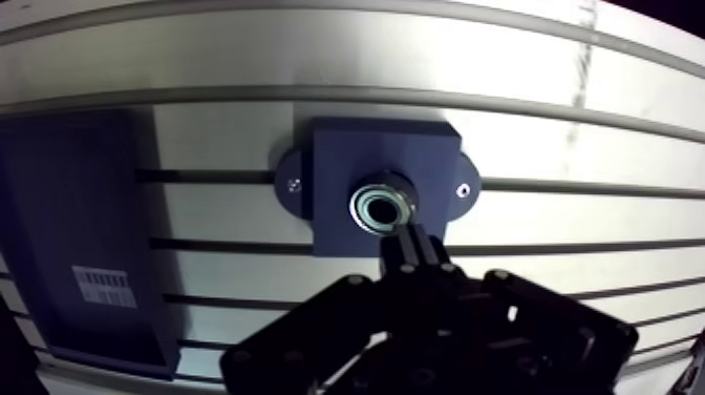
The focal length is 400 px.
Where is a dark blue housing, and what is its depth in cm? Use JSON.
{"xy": [346, 158], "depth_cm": 20.0}
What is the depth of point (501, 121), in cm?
21.6
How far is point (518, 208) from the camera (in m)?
0.24
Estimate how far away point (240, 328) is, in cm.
29.0
